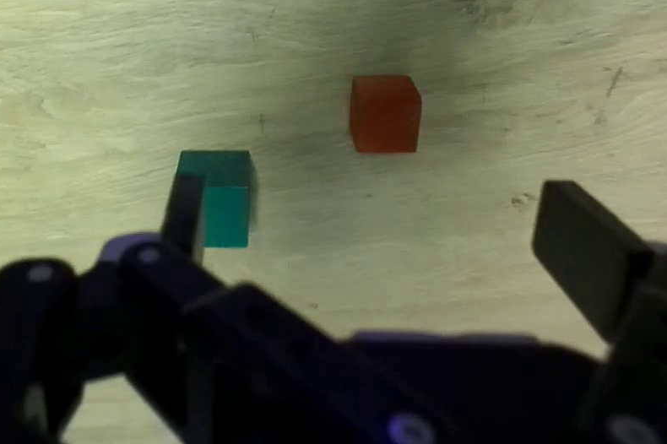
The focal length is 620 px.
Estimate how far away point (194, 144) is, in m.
0.446
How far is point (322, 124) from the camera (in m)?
0.439
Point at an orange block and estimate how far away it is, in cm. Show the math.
Position in the image: (385, 114)
Edge pixels: (385, 75), (385, 153)
Size in the image = 153 - 75 = 78 px
Actual size ~ 5.2 cm
Distance = focal length * actual size / size in the image = 620 * 5.2 / 78 = 41.3 cm
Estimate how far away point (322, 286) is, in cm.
51.1
